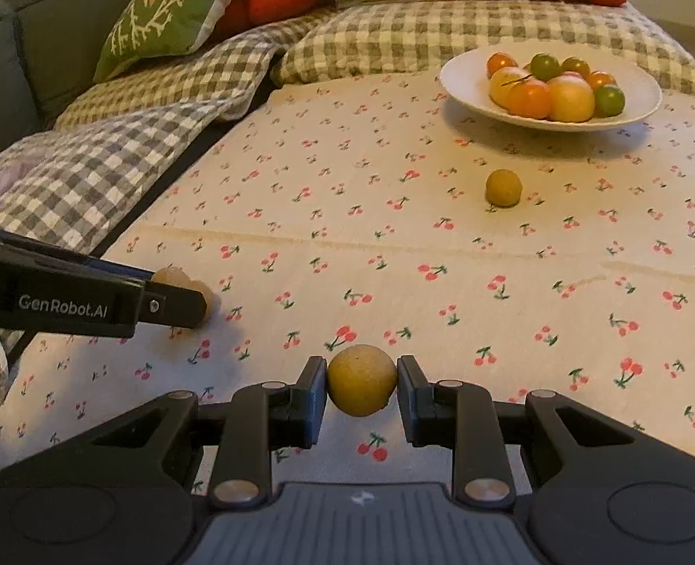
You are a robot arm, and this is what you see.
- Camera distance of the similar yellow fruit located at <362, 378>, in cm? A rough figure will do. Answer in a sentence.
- Measured from the camera, the similar yellow fruit located at <362, 378> is 13 centimeters away.
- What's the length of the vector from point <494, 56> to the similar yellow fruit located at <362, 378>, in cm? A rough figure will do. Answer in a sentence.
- Point <494, 56> and the similar yellow fruit located at <362, 378> are 37 centimeters apart.
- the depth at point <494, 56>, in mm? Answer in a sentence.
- From the viewpoint of this photo, point <494, 56> is 358 millimeters away.
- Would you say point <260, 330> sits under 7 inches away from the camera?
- no
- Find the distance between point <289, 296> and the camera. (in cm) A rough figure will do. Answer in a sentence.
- In camera coordinates, point <289, 296> has a depth of 26 centimeters.
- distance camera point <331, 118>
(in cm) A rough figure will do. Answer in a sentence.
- Seen from the camera, point <331, 118> lies at a depth of 43 centimeters.
